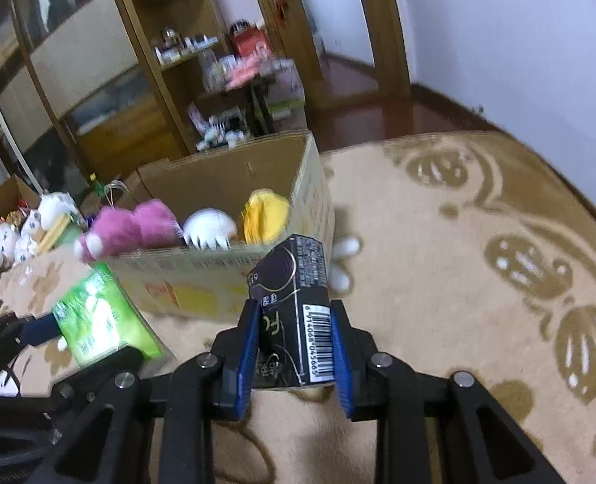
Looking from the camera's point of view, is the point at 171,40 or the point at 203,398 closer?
the point at 203,398

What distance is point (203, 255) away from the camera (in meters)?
0.179

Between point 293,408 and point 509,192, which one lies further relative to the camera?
point 509,192

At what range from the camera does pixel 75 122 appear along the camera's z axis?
43.68 inches

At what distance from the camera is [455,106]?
1.353 meters

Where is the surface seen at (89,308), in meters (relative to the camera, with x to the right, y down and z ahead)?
(-0.126, 0.041, 0.129)

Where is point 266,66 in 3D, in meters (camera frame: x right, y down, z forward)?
(-0.132, -0.760, 1.016)

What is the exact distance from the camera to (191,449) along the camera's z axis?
46mm

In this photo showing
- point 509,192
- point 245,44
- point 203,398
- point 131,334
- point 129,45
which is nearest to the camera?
point 203,398

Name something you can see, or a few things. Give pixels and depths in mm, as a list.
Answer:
- yellow plush (266,218): 230 mm
- white plush (210,227): 265 mm
- slim black tissue pack (295,307): 110 mm
- open cardboard box (223,280): 201 mm
- pink plush toy (129,227): 219 mm
- beige patterned carpet (497,298): 194 mm

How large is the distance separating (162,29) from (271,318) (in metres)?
1.611

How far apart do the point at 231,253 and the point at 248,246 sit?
0.047 ft

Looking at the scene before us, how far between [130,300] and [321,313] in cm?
11.5

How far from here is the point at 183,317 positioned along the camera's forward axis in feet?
0.921

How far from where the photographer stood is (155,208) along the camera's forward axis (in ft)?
0.855

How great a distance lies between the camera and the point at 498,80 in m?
0.891

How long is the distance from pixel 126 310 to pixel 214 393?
97mm

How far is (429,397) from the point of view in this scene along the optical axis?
2.65 inches
